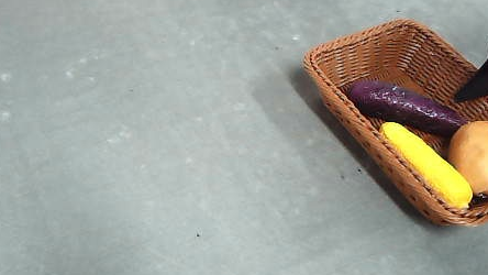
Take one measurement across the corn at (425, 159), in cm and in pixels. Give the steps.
Actual span: about 12.2 cm
Edge pixels: (389, 122), (468, 204)
Span in the image = sqrt((468 - 389)^2 + (204 - 122)^2) = 114 px
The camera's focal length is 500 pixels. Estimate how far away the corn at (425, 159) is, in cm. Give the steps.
Distance = focal length * actual span / span in the image = 500 * 12.2 / 114 = 53.5 cm
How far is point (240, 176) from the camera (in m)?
0.57
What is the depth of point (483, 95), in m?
0.57
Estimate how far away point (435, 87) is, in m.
0.64
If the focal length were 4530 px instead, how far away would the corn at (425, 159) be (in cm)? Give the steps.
Distance = focal length * actual span / span in the image = 4530 * 12.2 / 114 = 484.8 cm
